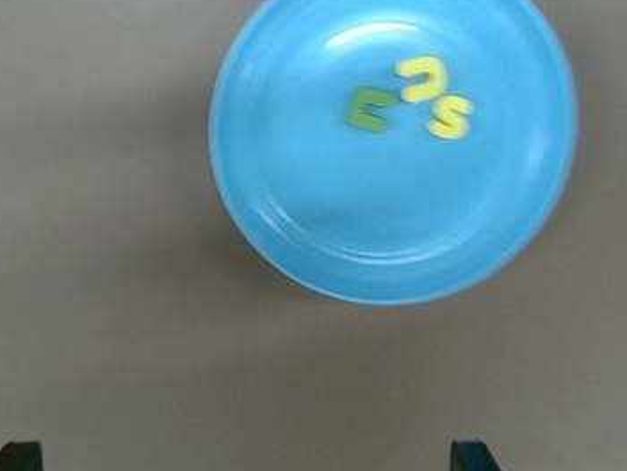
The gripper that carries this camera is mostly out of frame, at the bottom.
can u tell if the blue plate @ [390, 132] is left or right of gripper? Right.
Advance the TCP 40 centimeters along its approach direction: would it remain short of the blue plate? no
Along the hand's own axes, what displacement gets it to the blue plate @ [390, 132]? Right: 6.6 centimeters, up: 7.7 centimeters, forward: 23.5 centimeters.
